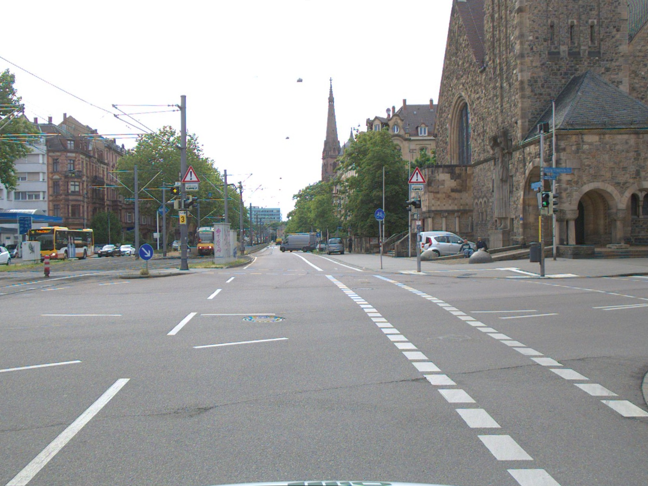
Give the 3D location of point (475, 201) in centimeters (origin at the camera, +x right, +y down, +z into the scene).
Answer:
(1188, -311, 5157)

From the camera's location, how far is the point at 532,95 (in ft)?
138

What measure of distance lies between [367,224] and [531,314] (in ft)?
174

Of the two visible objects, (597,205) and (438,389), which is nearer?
(438,389)

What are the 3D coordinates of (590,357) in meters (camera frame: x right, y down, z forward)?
(3.26, 1.34, 8.10)

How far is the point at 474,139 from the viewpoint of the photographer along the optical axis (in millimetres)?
51196

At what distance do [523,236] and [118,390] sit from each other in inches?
1510

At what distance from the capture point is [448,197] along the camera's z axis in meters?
52.0

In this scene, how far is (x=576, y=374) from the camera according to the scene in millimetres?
7215

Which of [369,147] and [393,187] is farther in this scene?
[369,147]

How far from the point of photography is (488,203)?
48501mm

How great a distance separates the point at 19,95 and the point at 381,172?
3461 cm

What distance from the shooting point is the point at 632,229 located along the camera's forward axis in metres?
44.2

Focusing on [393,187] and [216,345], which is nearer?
[216,345]

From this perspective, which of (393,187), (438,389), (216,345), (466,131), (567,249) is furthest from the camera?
(393,187)

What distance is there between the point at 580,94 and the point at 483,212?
13789 mm

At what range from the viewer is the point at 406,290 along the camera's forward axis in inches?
729

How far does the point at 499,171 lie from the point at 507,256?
33.5 ft

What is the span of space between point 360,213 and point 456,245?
23454 mm

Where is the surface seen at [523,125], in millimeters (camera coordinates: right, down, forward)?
(12654, -7120, 41888)

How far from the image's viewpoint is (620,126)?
36.9 meters

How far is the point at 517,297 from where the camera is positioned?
15.6 m

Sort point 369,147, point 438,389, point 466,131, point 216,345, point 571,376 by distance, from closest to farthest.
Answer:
point 438,389 < point 571,376 < point 216,345 < point 466,131 < point 369,147
